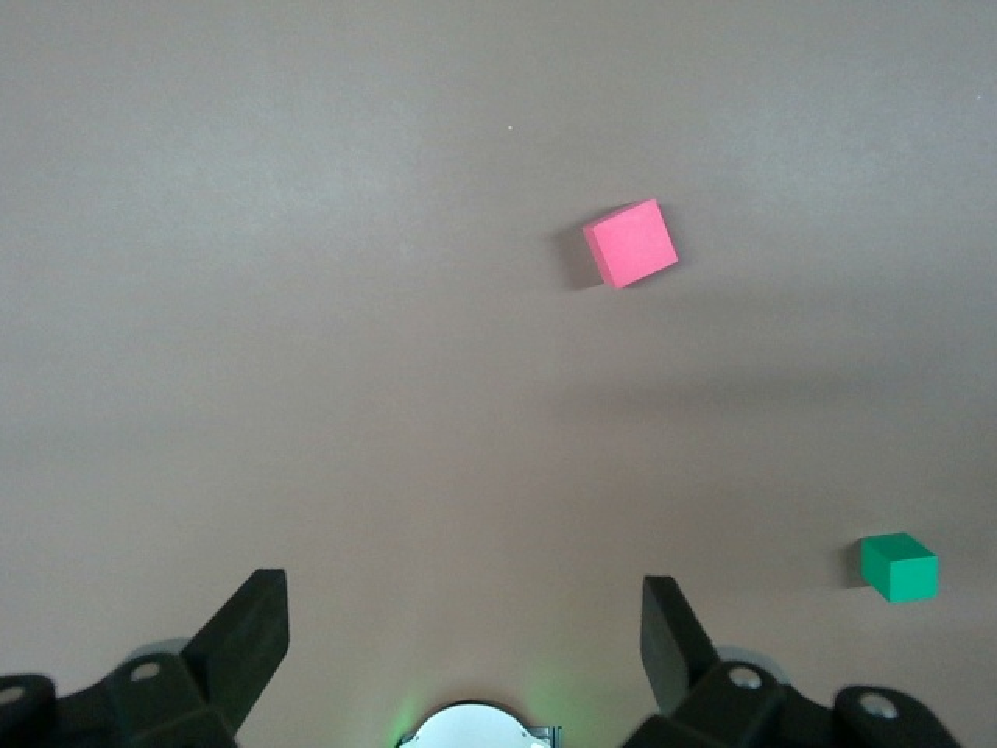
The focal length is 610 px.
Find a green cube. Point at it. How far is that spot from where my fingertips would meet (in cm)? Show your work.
Where the fingertips would meet: pixel (465, 609), depth: about 16.4 cm
Green cube: pixel (898, 564), depth: about 61.6 cm
Ahead = object depth - fingertip depth = 61.6 - 16.4 = 45.2 cm
Right of the fingertips: about 41.7 cm
Down from the fingertips: about 12.7 cm
Total distance = sqrt(ahead^2 + right^2 + down^2) = sqrt(45.2^2 + 41.7^2 + 12.7^2) = 62.8 cm
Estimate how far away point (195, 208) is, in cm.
57.2
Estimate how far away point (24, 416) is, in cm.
62.0
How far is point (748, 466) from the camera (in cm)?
64.1
